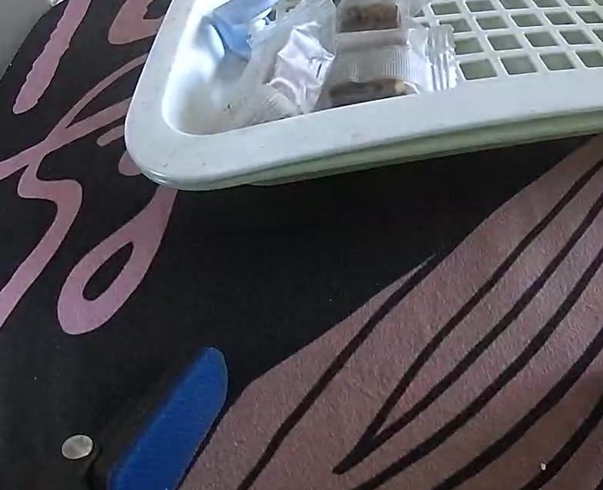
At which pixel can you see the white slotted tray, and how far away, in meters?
(573,114), 0.098 meters

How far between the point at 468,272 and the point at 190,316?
0.259 ft

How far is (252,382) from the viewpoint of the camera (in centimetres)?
11.9

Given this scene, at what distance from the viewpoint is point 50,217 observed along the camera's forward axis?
0.554ft

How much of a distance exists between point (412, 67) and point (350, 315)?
73mm

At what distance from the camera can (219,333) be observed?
0.13m

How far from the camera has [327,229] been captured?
0.456ft

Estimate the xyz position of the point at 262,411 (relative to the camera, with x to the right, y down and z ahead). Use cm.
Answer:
(-1.1, 4.2, 11.4)

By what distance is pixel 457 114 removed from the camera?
10.3cm

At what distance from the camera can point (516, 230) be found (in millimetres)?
124

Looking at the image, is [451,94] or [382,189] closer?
[451,94]

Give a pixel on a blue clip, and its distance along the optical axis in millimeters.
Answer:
(237, 18), 158 millimeters

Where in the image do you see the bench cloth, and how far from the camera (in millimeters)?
[419,309], 119 millimeters

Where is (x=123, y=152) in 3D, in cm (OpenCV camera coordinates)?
(-7.3, -3.5, 17.8)

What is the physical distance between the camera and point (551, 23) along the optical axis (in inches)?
6.19

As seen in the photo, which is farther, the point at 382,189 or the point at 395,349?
the point at 382,189

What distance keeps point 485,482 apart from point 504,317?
4.3cm

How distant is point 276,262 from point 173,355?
0.04 m

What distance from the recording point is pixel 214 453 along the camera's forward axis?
0.11 metres

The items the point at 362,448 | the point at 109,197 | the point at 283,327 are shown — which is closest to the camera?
the point at 362,448
